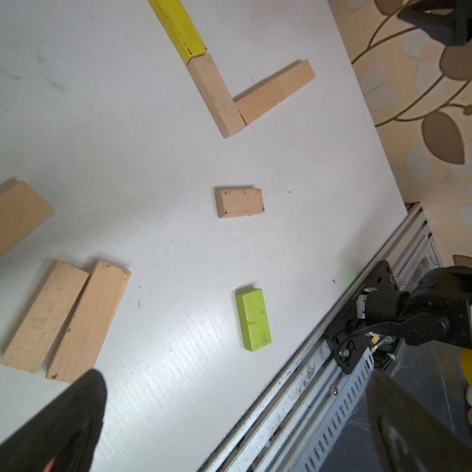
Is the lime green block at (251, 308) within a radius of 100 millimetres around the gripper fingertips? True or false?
false
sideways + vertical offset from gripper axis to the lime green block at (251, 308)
right by 18 millimetres, then down by 114 millimetres
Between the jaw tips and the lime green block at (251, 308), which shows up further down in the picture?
the jaw tips
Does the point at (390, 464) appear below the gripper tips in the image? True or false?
true
